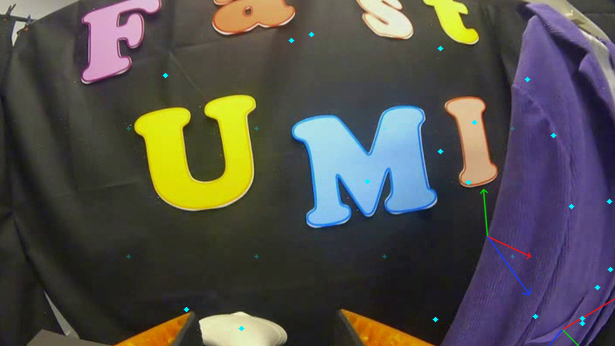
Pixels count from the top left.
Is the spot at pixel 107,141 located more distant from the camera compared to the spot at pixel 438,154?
Nope
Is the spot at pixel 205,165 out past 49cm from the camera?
Yep
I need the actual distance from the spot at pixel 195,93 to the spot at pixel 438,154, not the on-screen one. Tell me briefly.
Just about 65.3cm.
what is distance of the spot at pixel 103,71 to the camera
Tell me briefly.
56.0cm, roughly.
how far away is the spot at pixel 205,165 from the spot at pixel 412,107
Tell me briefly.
approx 56.2cm
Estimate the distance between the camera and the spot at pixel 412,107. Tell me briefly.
About 71.6cm.
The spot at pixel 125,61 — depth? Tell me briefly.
It's roughly 57.5cm from the lens.
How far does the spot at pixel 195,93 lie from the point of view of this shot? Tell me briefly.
That's 62.8cm.
